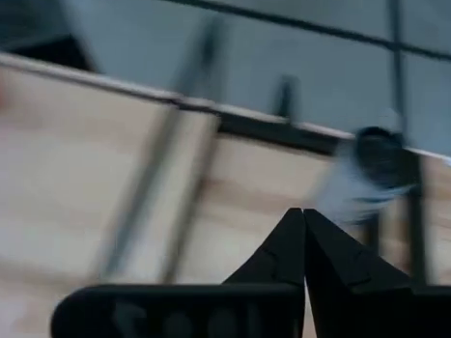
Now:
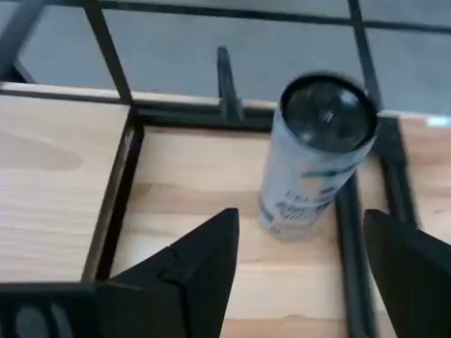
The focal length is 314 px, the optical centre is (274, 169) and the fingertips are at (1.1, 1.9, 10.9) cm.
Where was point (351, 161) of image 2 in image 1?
[391, 195]
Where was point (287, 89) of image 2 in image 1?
[360, 135]
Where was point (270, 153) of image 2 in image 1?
[323, 172]
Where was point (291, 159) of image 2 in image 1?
[347, 185]
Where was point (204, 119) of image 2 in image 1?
[266, 133]
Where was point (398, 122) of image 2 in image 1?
[420, 158]
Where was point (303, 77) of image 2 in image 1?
[369, 128]
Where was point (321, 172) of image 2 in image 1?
[368, 198]
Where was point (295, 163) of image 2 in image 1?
[350, 189]
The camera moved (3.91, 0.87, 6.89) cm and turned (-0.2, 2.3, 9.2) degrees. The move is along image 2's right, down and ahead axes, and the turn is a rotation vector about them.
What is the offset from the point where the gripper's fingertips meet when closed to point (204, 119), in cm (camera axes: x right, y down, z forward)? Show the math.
In image 1: (266, 133)
Lens distortion: small
With the camera's turn undone = (266, 133) rotated by (0.2, -2.3, -9.2) degrees = (248, 135)
Shift in x = 248 - 204 = 44 px
Pixels from centre = 248 - 274 = -26 px
Depth = (focal length × move right - pixels from centre × move ahead) / shift = (314 × 3.91 - (-26) × 6.89) / 44 = (1227.74 - (-179.14)) / 44 = 1406.88 / 44 = 32.0 cm
Right of the camera = (x - centre x) × depth / focal length = (204 - 274) × 32.0 / 314 = -7.1 cm
Down from the camera = (y - centre y) × depth / focal length = (119 - 169) × 32.0 / 314 = -5.1 cm
From the fingertips = (right, down, depth) - fingertips = (-7.1, -5.1, 32.0) - (1.1, 1.9, 10.9) = (-8.2, -7.0, 21.1) cm
Between the fingers? no
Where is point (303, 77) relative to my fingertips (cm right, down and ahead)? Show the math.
In image 1: (369, 128)
Lens distortion: small
With the camera's turn undone = (369, 128) rotated by (0.2, -2.3, -9.2) degrees = (348, 114)
Shift in x = 348 - 303 = 45 px
Pixels from centre = 348 - 274 = 74 px
Depth = (focal length × move right - pixels from centre × move ahead) / shift = (314 × 3.91 - 74 × 6.89) / 45 = (1227.74 - 509.86) / 45 = 717.88 / 45 = 16.0 cm
Right of the camera = (x - centre x) × depth / focal length = (303 - 274) × 16.0 / 314 = 1.5 cm
Down from the camera = (y - centre y) × depth / focal length = (77 - 169) × 16.0 / 314 = -4.7 cm
From the fingertips = (right, down, depth) - fingertips = (1.5, -4.7, 16.0) - (1.1, 1.9, 10.9) = (0.4, -6.6, 5.1) cm
Between the fingers? no
